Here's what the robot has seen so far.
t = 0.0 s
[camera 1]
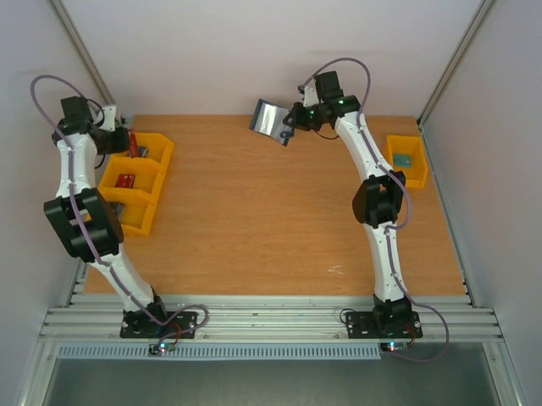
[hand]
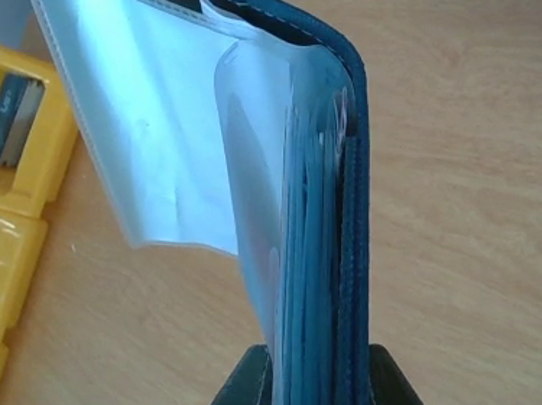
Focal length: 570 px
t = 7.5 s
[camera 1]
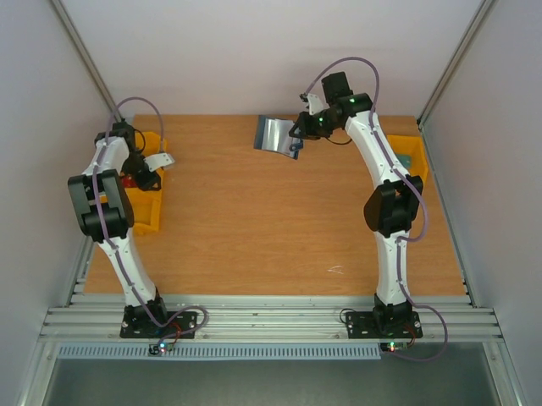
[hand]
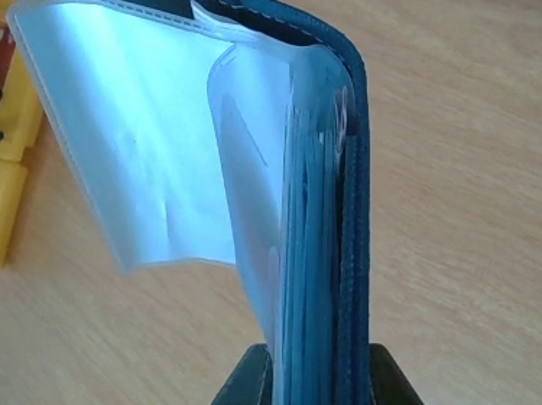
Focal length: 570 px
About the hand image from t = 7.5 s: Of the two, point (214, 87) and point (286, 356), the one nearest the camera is point (286, 356).
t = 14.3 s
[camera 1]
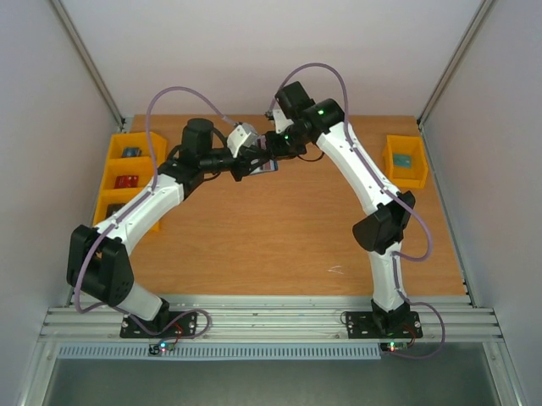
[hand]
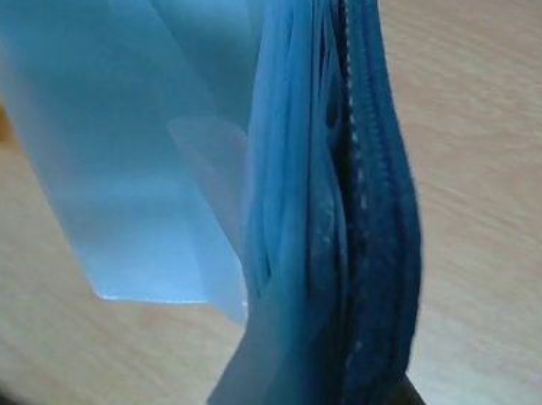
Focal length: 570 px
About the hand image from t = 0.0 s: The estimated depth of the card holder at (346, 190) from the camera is 0.076m.
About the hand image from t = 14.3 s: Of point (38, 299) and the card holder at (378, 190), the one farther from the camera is point (38, 299).
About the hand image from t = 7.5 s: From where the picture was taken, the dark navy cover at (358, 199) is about 0.074m away.
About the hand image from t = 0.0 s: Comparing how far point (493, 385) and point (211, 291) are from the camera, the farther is point (211, 291).
